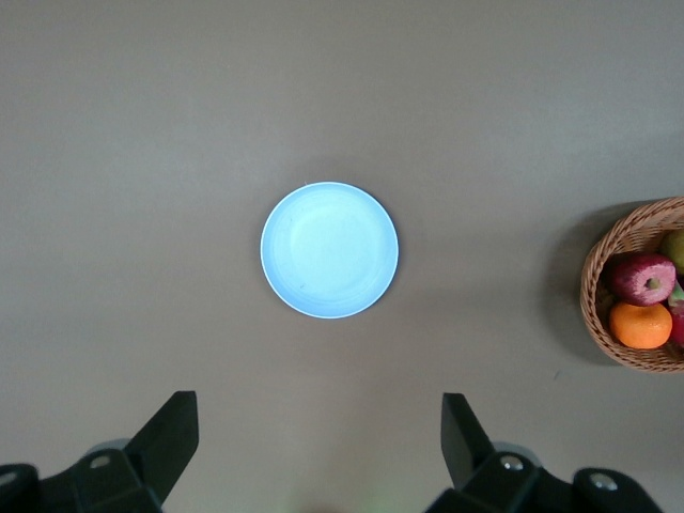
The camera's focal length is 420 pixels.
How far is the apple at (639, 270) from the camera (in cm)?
54.7
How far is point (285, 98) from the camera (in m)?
0.586
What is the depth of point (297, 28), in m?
0.570
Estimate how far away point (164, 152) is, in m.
0.602
